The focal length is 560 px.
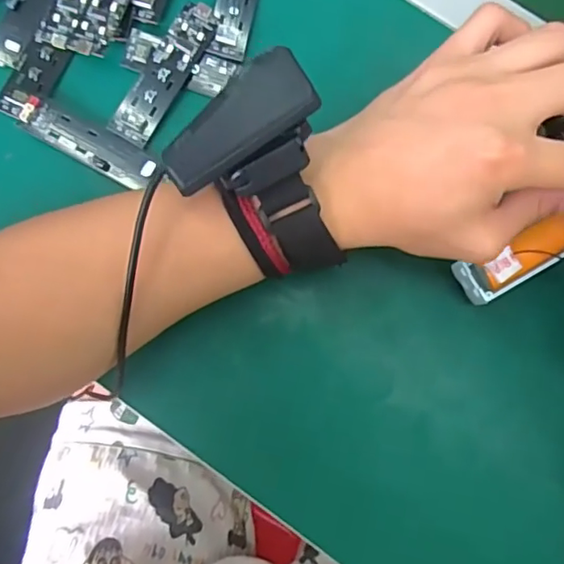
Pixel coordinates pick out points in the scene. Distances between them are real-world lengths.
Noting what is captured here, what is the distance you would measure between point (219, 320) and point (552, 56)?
20.6 centimetres

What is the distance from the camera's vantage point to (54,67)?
1.116 feet

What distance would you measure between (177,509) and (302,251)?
304mm

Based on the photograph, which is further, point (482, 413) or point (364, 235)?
point (482, 413)

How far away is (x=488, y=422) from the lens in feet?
1.022

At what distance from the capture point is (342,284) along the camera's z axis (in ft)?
1.035

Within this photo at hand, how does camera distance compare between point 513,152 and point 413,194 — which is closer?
point 513,152

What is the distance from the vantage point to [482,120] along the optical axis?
0.222 meters

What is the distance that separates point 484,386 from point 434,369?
29 millimetres

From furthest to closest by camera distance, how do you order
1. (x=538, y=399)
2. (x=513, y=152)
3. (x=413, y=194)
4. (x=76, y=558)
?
1. (x=76, y=558)
2. (x=538, y=399)
3. (x=413, y=194)
4. (x=513, y=152)

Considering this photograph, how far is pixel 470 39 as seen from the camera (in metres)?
0.256

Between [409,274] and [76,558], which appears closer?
[409,274]

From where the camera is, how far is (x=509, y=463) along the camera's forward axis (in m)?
0.308

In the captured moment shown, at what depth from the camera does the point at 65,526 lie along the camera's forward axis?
469mm

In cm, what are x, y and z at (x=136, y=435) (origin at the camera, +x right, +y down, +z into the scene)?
(-12.3, 13.0, 49.8)

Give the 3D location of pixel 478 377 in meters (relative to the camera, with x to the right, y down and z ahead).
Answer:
(0.111, 0.053, 0.314)

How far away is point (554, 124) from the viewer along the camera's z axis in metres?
0.267

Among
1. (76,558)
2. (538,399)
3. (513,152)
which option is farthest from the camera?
(76,558)

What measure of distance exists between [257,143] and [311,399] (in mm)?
156

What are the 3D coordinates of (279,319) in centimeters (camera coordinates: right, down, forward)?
(-0.1, 2.0, 31.5)

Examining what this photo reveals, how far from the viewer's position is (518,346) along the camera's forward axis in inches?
12.38

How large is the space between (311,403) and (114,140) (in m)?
0.191

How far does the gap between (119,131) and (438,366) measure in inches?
9.05
